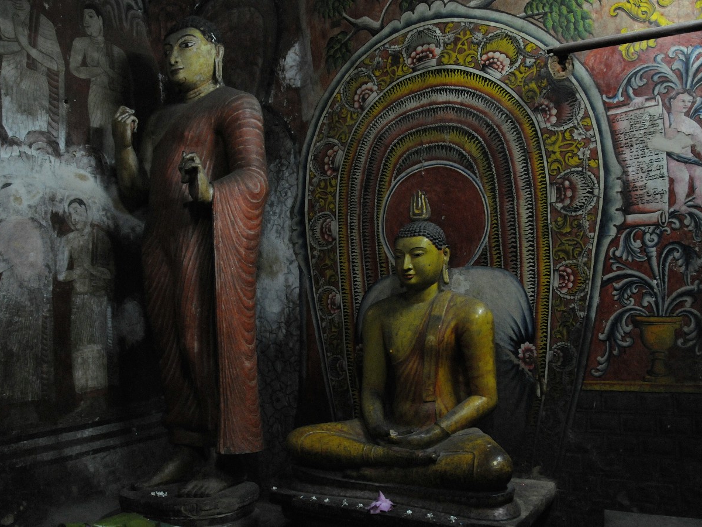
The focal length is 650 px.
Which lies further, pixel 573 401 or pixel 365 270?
pixel 365 270

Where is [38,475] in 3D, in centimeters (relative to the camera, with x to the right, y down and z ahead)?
(-162, 110, 337)

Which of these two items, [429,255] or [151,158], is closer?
[429,255]

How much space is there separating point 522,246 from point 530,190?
0.99 feet

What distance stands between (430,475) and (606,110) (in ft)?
6.48

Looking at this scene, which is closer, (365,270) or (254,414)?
(254,414)

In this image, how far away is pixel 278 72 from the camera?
13.8ft

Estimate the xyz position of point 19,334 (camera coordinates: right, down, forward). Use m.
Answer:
(-1.73, 0.37, 3.39)

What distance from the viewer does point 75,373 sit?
12.0 ft

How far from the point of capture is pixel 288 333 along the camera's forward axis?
160 inches

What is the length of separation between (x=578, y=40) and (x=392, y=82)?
3.42 ft

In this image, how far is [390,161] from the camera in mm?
3810

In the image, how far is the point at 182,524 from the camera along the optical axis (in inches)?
120

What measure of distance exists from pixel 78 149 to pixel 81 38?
27.1 inches

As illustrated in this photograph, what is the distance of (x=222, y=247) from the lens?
3.20 metres

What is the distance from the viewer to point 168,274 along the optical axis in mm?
3367

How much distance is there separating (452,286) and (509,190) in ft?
1.98

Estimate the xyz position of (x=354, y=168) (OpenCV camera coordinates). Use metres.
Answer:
(0.02, -0.57, 3.90)

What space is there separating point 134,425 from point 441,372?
1.95 m

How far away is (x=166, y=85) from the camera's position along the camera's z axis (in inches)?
174

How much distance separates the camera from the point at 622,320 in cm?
317
